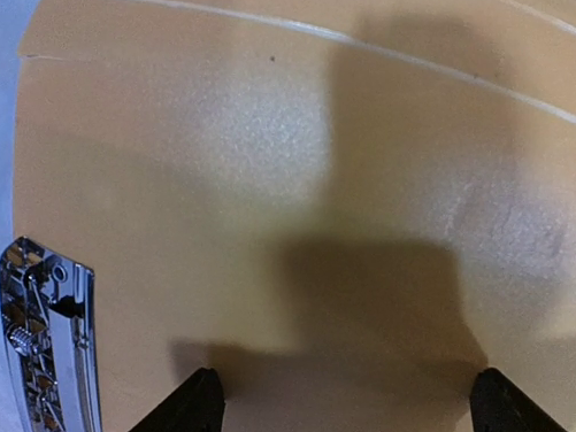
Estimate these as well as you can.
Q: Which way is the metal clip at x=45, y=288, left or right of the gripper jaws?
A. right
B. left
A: B
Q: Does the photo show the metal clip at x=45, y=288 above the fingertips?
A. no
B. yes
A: B
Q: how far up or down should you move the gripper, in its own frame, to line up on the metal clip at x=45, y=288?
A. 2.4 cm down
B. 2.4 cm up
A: B
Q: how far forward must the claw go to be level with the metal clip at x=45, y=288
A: 0.5 cm
